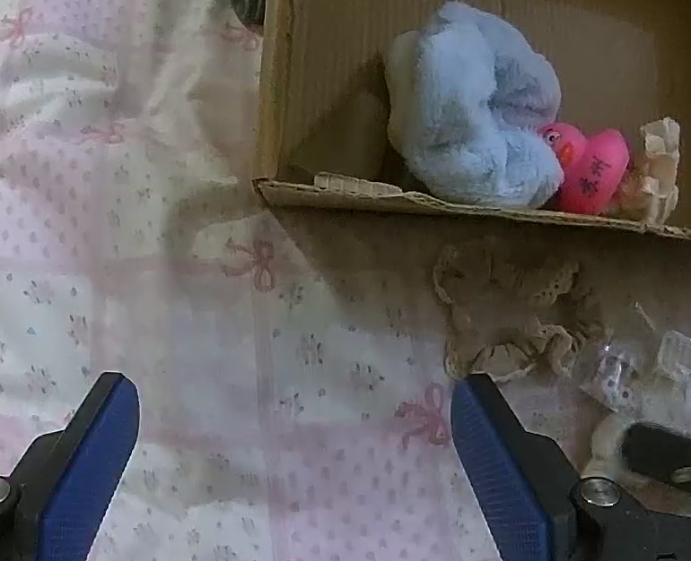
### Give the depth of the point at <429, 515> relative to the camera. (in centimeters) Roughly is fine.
about 19 cm

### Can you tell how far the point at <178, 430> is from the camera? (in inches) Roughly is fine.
about 7 in

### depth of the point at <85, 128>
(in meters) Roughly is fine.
about 0.22 m

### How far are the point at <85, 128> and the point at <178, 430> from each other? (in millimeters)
about 138 mm

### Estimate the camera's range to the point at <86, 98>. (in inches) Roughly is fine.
about 9 in

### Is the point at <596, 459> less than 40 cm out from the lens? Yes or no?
yes

